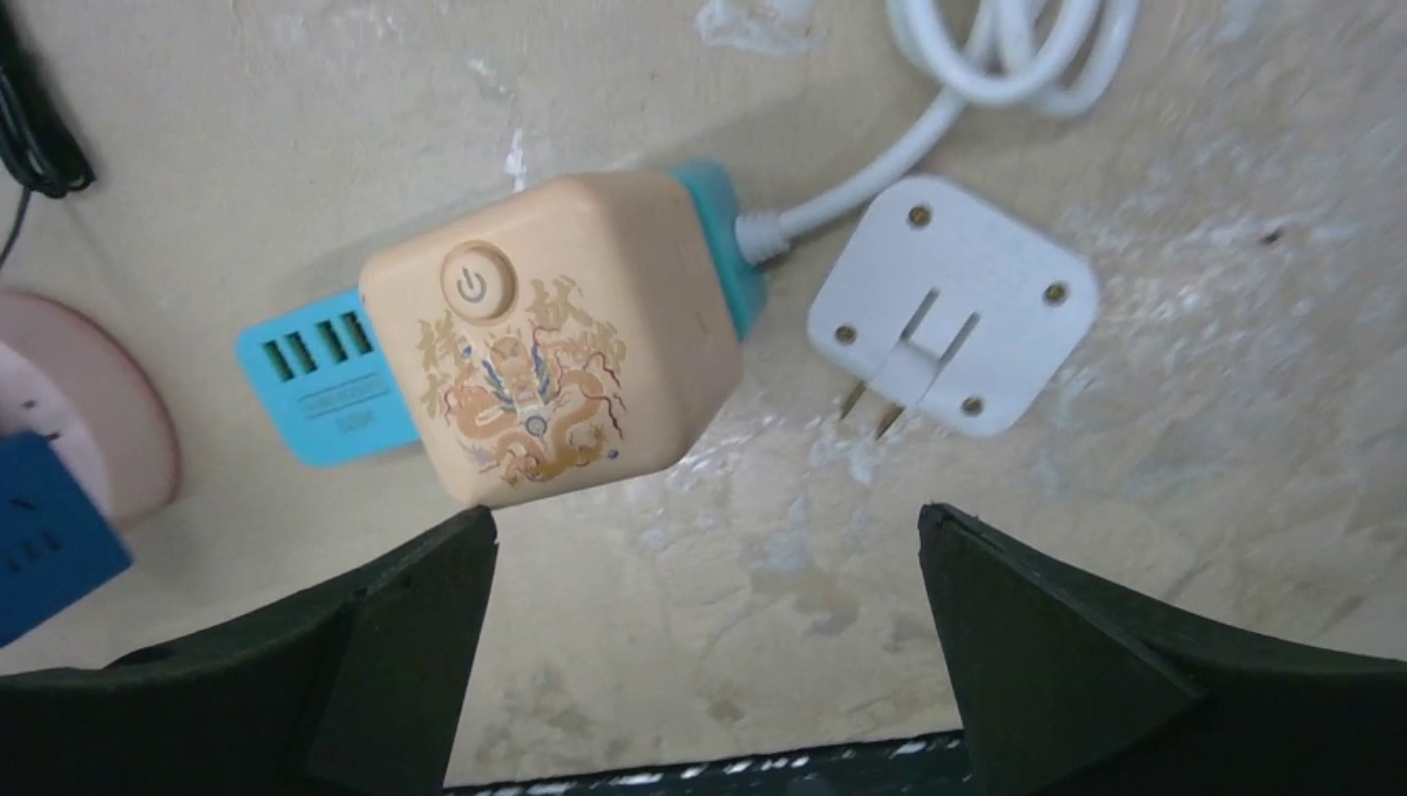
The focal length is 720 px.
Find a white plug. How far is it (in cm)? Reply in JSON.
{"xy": [954, 307], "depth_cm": 18.9}
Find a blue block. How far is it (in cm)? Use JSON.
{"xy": [309, 355], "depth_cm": 22.0}
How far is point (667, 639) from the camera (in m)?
0.272
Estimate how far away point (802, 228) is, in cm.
20.1
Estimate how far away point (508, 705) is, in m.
0.302
